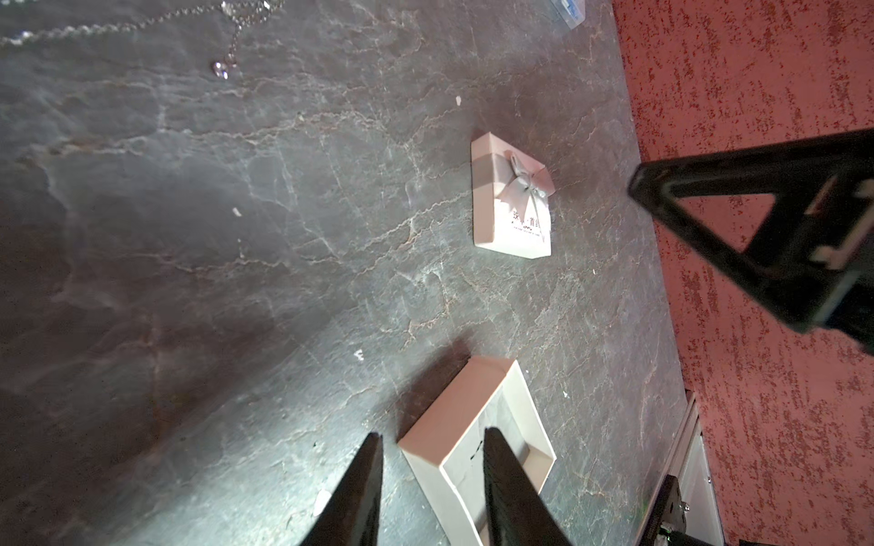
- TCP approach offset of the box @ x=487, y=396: 5.4 centimetres
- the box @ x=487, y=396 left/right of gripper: right
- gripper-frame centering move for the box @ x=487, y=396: right 2.8 centimetres, down 4.0 centimetres
